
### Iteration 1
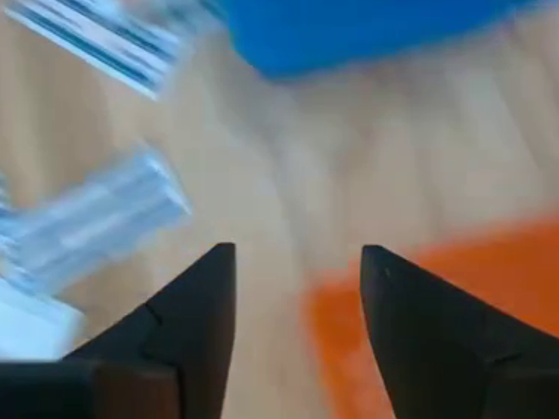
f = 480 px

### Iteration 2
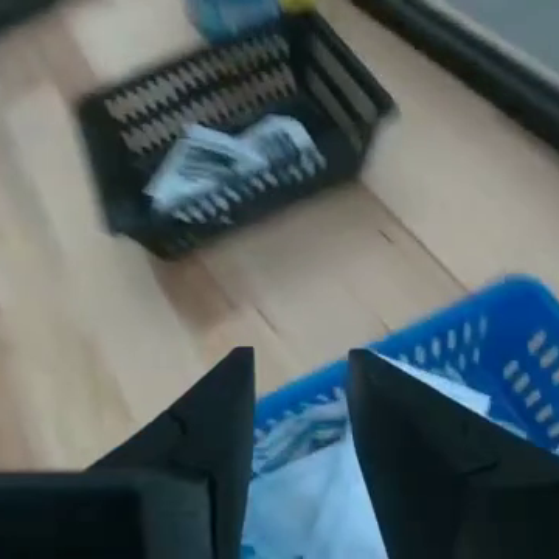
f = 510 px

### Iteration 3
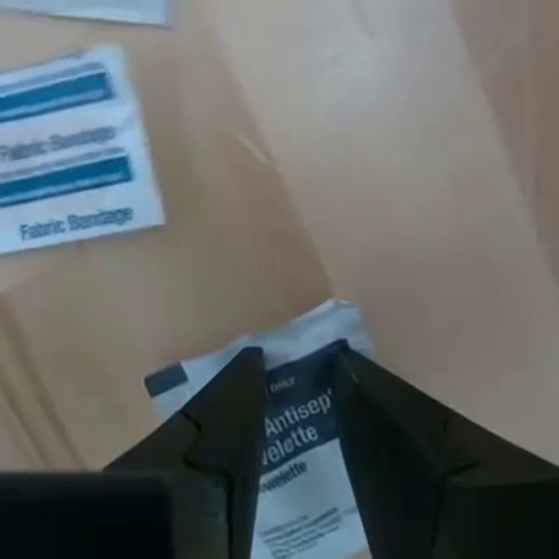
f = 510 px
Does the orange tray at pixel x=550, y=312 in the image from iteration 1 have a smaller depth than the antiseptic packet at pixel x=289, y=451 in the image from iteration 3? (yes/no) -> no
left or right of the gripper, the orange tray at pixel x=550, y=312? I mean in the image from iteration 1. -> right
